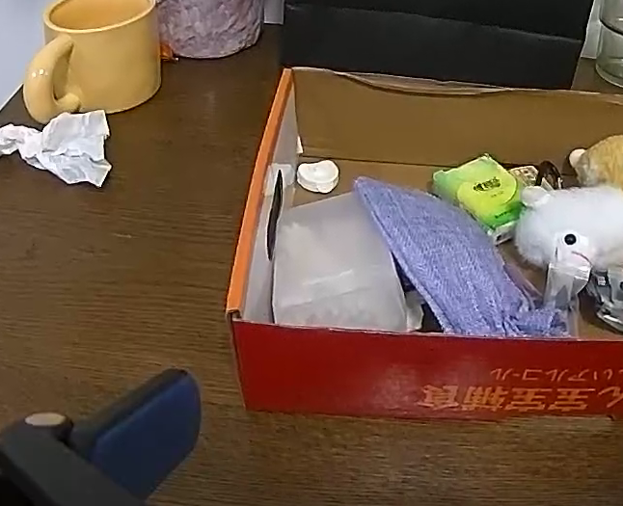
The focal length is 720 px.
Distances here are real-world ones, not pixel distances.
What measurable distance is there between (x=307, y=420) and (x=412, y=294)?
8.5cm

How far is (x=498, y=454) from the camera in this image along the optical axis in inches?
13.52

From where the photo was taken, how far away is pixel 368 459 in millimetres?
343

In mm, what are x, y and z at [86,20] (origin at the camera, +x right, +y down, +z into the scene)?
(-200, -194, 581)

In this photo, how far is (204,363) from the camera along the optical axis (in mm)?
387

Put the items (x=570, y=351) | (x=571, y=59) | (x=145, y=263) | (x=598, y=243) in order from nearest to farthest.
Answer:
(x=570, y=351)
(x=598, y=243)
(x=145, y=263)
(x=571, y=59)

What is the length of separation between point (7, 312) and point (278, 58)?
35.1 cm

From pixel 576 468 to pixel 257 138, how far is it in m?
0.337

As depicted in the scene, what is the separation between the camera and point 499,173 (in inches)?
18.81

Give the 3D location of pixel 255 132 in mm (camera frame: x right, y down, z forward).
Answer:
(-45, -92, 553)

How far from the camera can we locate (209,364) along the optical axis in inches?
15.23

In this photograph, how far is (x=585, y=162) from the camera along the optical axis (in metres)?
0.463

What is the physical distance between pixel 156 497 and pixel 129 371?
0.080 m

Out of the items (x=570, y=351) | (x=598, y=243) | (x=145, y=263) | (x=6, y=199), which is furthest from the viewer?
(x=6, y=199)

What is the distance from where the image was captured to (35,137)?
20.05 inches

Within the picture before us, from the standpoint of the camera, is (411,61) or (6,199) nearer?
(6,199)

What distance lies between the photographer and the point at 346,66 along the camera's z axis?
0.609m

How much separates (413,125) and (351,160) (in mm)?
53

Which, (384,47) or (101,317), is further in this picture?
(384,47)

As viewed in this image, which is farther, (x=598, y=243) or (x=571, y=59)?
(x=571, y=59)

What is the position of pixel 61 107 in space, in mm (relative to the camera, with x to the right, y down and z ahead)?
(-202, -111, 543)

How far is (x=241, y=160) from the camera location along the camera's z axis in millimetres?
526

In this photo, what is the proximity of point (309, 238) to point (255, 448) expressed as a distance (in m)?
0.118
